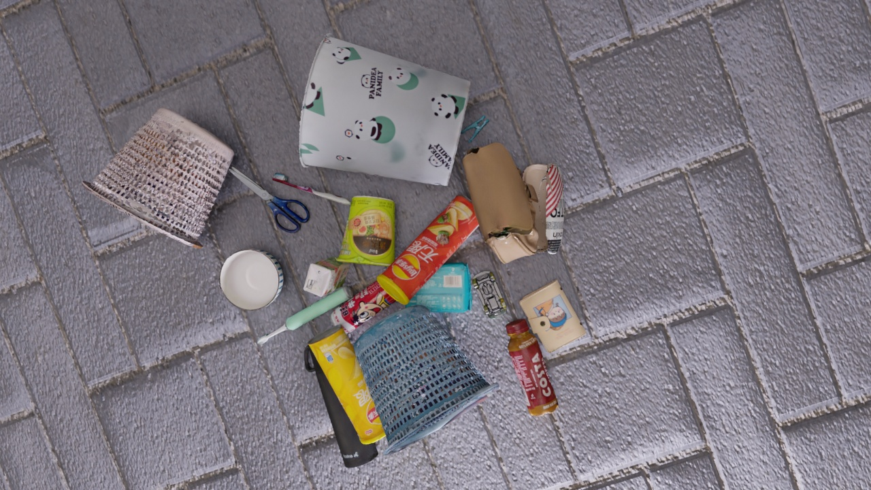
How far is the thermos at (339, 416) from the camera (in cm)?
120.1
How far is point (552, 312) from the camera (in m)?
1.150
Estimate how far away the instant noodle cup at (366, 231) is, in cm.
114.6
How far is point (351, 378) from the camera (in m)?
1.099
